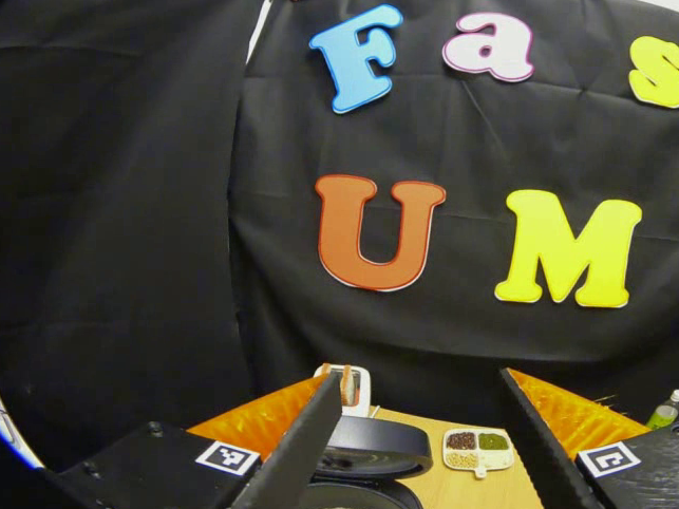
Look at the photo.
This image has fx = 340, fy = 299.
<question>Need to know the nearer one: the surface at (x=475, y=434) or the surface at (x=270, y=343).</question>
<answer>The surface at (x=475, y=434).</answer>
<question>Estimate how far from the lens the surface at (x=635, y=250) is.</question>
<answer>About 54.1 cm.</answer>
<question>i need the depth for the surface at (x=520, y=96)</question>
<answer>About 58.3 cm.</answer>
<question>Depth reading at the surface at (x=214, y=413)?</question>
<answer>About 87.5 cm.</answer>
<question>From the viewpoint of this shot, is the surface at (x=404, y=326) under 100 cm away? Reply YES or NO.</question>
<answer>YES.</answer>
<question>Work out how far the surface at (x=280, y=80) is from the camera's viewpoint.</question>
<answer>About 79.2 cm.</answer>
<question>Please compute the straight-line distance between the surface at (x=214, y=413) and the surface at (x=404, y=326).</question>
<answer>About 66.3 cm.</answer>
